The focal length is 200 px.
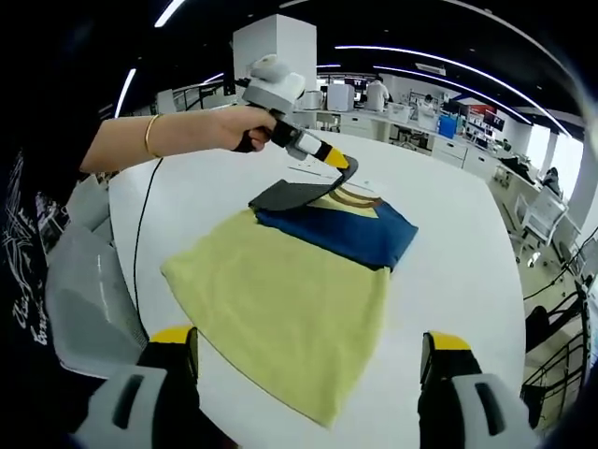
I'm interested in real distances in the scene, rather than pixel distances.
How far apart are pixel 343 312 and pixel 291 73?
1.036ft

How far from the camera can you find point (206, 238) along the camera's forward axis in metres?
0.357

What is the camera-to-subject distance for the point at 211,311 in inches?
9.54

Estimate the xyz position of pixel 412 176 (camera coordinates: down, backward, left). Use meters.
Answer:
(-0.218, -0.581, -0.360)

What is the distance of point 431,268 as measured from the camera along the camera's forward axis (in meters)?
0.291

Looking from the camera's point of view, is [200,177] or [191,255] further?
[200,177]

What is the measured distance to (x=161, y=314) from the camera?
230mm

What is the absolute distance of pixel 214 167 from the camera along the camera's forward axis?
0.662 metres

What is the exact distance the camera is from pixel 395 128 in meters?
3.551

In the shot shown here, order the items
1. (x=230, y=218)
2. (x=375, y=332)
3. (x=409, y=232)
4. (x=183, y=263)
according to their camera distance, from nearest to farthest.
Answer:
(x=375, y=332) < (x=183, y=263) < (x=409, y=232) < (x=230, y=218)

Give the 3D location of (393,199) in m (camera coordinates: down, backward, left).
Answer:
(-0.102, -0.458, -0.219)

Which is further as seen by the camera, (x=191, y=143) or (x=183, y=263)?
(x=183, y=263)

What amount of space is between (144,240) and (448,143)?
245.4 cm

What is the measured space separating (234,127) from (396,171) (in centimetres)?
57.8

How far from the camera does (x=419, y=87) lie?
4002 mm

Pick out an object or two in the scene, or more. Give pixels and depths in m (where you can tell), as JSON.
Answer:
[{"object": "garment", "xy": [291, 299], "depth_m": 0.260}, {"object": "white table", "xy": [467, 253], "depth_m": 0.313}, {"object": "grey bin", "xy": [90, 299]}]

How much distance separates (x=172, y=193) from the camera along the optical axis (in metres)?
0.533

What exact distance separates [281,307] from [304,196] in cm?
28.1
